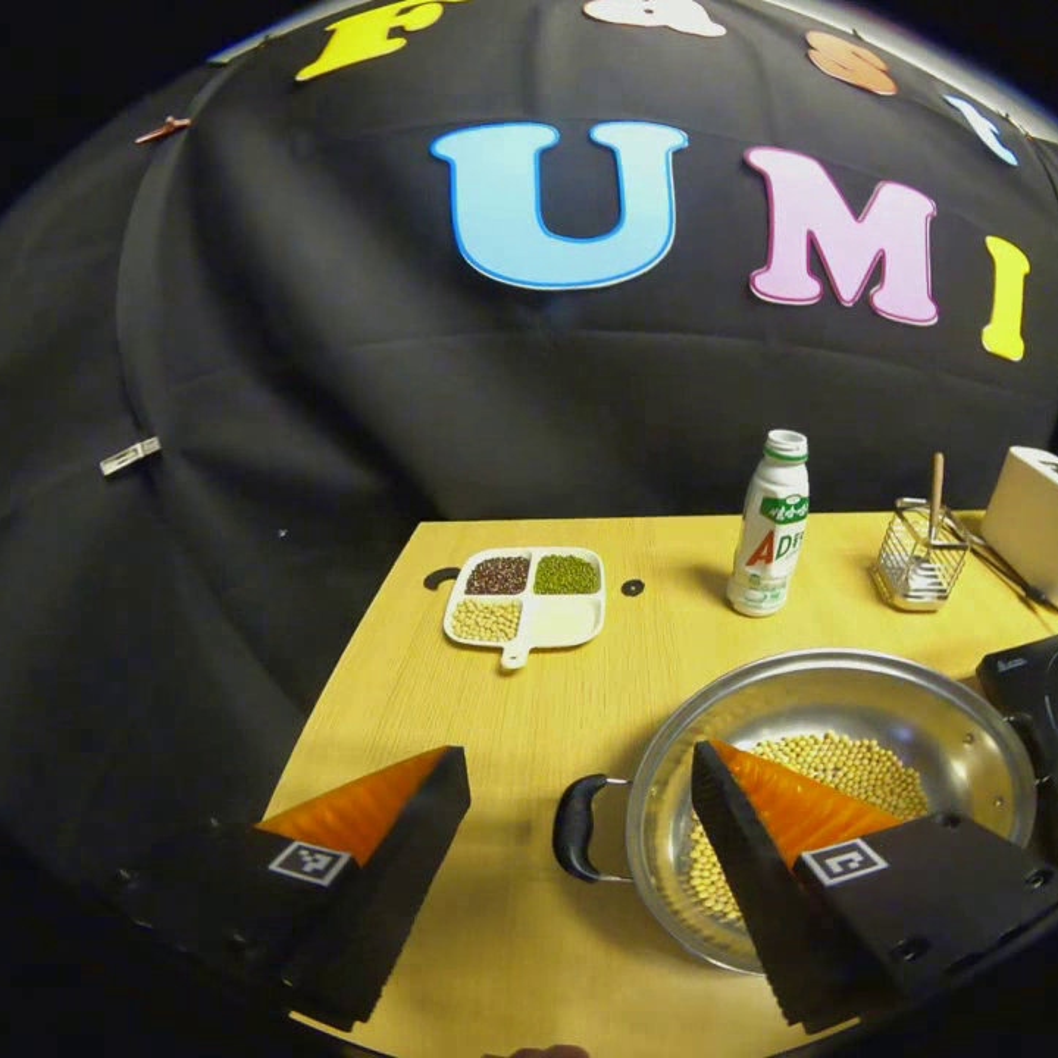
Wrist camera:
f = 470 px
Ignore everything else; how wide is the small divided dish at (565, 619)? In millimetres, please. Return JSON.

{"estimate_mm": 163}

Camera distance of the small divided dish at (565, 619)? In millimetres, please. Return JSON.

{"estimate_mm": 451}

